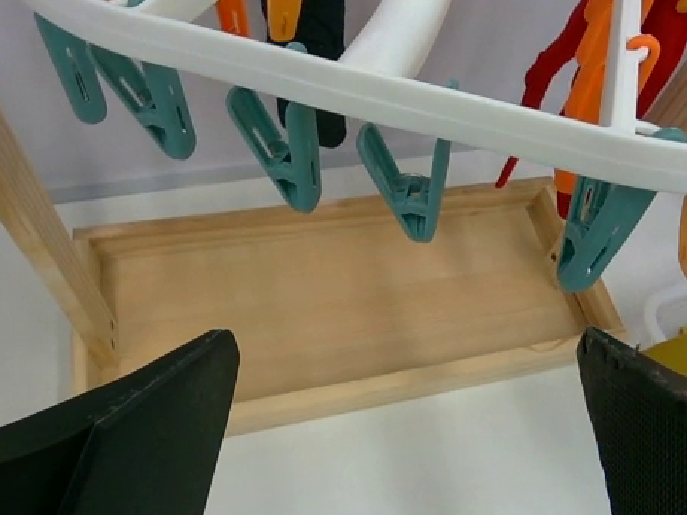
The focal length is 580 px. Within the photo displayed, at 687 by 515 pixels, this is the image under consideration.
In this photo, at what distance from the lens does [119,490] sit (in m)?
0.10

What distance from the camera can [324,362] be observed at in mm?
626

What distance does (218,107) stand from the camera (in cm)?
69.3

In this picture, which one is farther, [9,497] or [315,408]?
[315,408]

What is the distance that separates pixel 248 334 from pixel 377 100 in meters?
0.50

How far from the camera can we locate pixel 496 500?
0.56 meters

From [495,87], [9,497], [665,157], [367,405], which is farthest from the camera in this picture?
[495,87]

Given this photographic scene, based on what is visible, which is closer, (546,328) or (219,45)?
(219,45)

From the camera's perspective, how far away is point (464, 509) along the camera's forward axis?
0.56 meters

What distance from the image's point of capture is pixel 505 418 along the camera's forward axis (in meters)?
0.61

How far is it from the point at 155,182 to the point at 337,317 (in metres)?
0.30

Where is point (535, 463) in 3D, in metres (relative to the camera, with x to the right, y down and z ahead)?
(0.201, 0.216, 0.586)

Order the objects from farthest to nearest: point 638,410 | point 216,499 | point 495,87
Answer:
point 495,87 → point 216,499 → point 638,410

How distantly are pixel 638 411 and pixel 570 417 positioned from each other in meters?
0.57

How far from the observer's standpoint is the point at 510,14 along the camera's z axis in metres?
0.67

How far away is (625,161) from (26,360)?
0.62 metres

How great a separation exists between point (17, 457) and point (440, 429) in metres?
0.57

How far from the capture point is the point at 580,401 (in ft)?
2.06

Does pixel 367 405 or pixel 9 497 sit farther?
pixel 367 405

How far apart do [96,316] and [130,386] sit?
0.48 m

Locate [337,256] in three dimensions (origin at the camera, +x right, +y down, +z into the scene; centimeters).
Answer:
(-0.6, -0.1, 69.8)

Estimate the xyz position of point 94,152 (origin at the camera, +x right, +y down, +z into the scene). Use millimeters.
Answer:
(-288, -122, 705)

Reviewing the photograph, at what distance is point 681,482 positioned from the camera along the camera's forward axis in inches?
3.39
